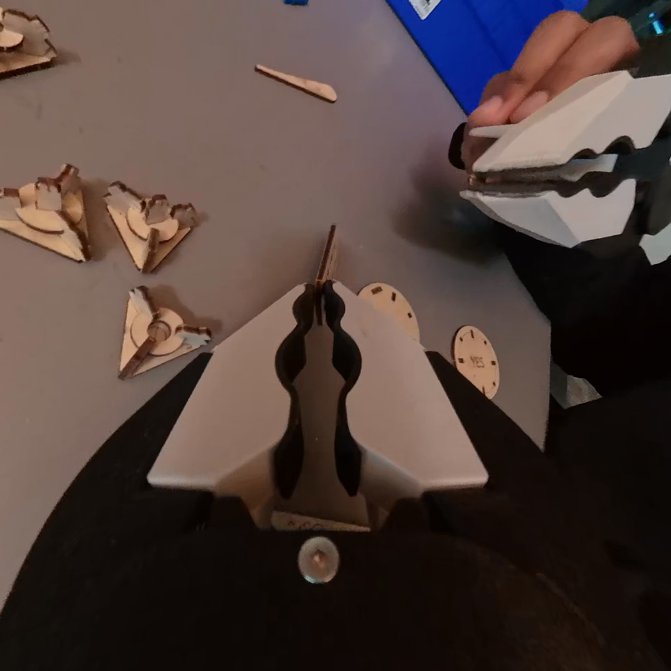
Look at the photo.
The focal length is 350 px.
**Estimate the camera's range to the point at (343, 234). Give it in meters.**
0.20 metres

**Where along the depth axis is the point at (437, 359), counting from the camera, in meters?**
0.10 metres

**closer one? the point at (322, 483) / the point at (341, 249)**
the point at (322, 483)

**Is the point at (324, 519) in excess of 0.2 metres from the lens?**
nope

**For the point at (188, 40) and the point at (71, 297), whose distance to the camera is larger?**
the point at (188, 40)

**How far is the point at (71, 297) from the point at (341, 249), in meters?**
0.13 metres

**Give the 3D distance separating the point at (188, 40) and the point at (322, 483). Give it in meters.**
0.23 metres

